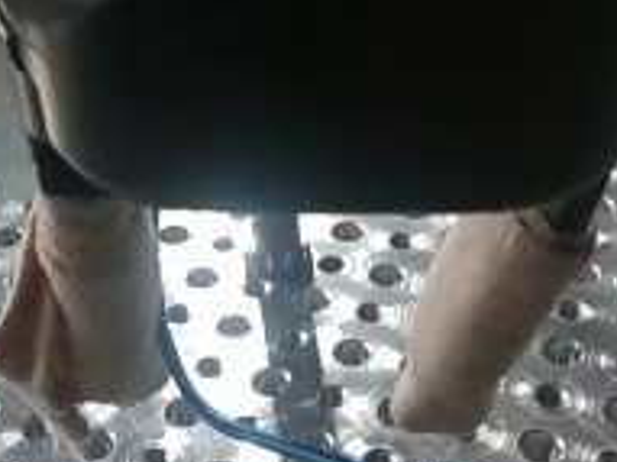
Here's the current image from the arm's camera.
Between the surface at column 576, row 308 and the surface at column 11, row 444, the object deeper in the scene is the surface at column 576, row 308.
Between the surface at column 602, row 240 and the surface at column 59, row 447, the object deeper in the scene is the surface at column 602, row 240.
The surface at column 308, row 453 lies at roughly 191 millimeters from the camera.
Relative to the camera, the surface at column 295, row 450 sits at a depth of 192 millimeters.
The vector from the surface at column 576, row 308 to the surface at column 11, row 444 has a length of 128 millimeters.
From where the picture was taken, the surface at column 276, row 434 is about 197 millimeters away.
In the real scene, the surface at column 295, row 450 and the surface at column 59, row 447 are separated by 49 millimeters, point to point.
